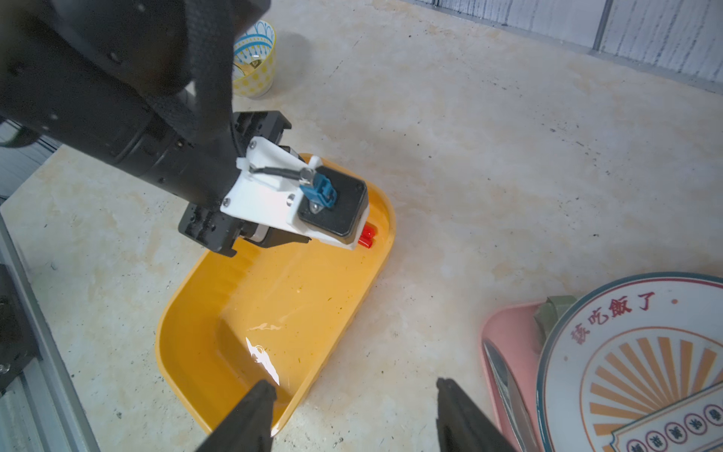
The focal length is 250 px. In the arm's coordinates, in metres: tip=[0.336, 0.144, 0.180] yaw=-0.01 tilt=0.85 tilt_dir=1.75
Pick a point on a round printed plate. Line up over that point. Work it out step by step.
Round printed plate: pixel (631, 372)
Where the gripper would land: (394, 360)
Error right in the picture ~ 0.185 m
Error up in the picture ~ -0.004 m
Picture right, in the arm's axes = (cos(yaw), sin(yaw)) = (cos(-0.01), sin(-0.01)) = (1.000, -0.010)
Picture up, in the arm's axes = (-sin(yaw), cos(yaw)) = (0.010, 1.000)
Move = error right * picture right + error up * picture up = 0.185 * (1.000, -0.010) + (-0.004) * (0.010, 1.000) = (0.185, -0.006) m
Target = tip + move = (0.336, 0.144) + (0.185, -0.006) = (0.521, 0.138) m
Distance to move = sqrt(0.185**2 + (-0.006)**2) = 0.185 m
Lined up already (within 0.02 m)? 0.185 >= 0.02, so no
